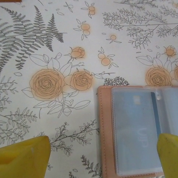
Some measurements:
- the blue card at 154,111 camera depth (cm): 16.8
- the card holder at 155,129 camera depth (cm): 16.1
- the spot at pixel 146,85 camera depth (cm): 18.9
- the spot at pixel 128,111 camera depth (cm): 16.6
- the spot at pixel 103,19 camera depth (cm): 21.7
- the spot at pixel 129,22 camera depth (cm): 22.0
